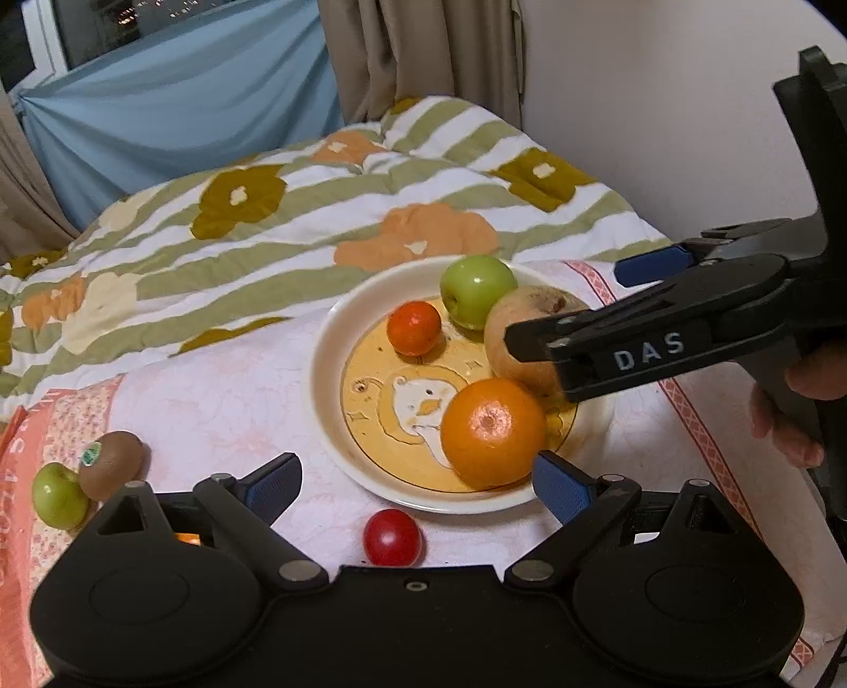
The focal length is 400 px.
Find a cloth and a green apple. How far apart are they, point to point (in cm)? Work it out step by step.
Cloth: at (392, 51), depth ≈ 84.0 cm
Green apple: at (475, 282), depth ≈ 25.8 cm
Offset in the image plane ≈ 83.4 cm
Depth offset = 84.0 - 25.8 = 58.2 cm
Total distance = √(offset in the image plane² + depth offset²) = √(83.4² + 58.2²) = 101.7 cm
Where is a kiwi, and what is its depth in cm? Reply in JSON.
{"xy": [110, 462], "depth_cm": 21.5}
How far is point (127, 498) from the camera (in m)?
0.078
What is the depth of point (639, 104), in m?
0.684
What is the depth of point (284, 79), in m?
1.015
